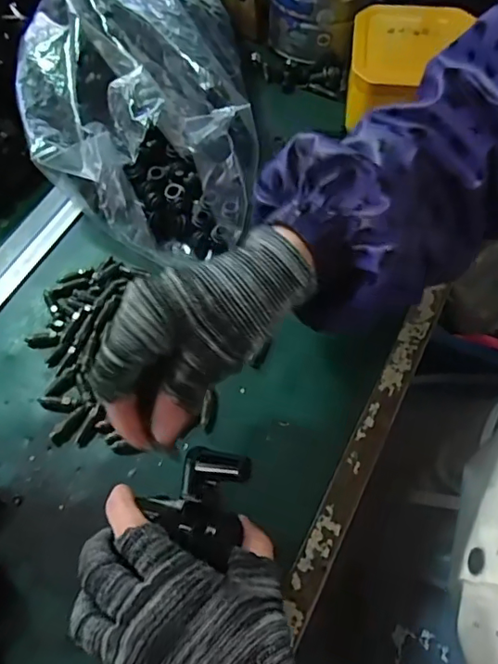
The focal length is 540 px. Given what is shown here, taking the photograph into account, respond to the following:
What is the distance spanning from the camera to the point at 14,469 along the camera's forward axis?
1.141 feet

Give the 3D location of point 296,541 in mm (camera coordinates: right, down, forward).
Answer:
(28, 124, 326)

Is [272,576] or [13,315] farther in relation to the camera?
[13,315]

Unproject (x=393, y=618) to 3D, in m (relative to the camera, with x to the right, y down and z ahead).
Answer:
(0.098, 0.194, 0.375)

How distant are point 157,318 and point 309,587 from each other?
0.186 metres

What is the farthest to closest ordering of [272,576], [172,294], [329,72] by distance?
[329,72] → [272,576] → [172,294]

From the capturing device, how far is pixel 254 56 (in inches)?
20.13

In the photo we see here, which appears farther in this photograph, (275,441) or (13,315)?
(13,315)

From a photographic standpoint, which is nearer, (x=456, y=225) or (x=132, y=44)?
(x=456, y=225)

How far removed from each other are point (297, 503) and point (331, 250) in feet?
0.527

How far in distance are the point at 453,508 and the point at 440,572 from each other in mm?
41

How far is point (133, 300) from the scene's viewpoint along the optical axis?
0.787 feet

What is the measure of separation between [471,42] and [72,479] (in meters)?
0.346

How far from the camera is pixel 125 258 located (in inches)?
16.45

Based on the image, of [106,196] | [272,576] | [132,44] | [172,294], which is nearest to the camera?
[172,294]

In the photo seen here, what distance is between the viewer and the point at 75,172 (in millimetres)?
398

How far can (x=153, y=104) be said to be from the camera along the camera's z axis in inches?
16.38

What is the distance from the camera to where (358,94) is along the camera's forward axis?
43.1 cm

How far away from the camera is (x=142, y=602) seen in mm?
247

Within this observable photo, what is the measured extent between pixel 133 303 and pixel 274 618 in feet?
0.525

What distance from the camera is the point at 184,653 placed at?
236mm

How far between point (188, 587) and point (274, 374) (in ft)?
0.516

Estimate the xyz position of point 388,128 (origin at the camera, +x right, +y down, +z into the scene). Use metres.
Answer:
(0.074, -0.109, 0.286)
